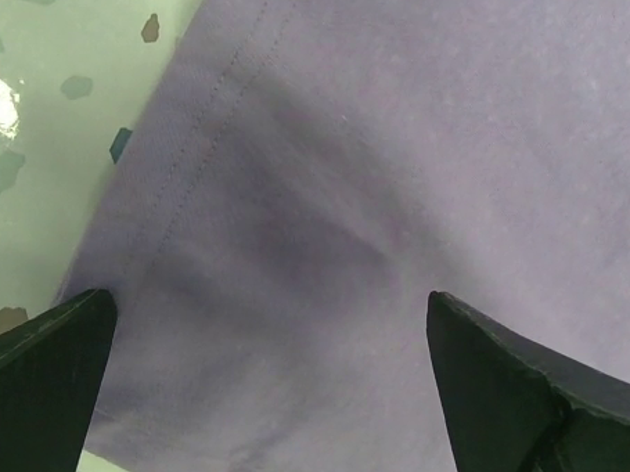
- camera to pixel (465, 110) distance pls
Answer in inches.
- Depth: 6.1 inches.
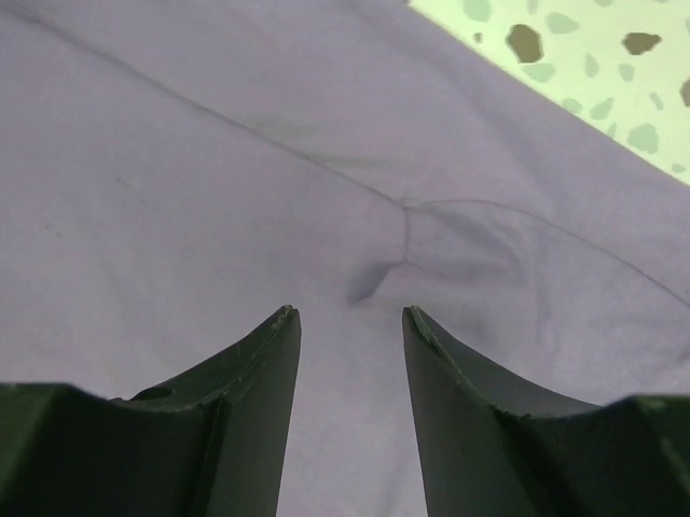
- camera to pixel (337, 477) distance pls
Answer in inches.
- Depth: 10.4 inches.
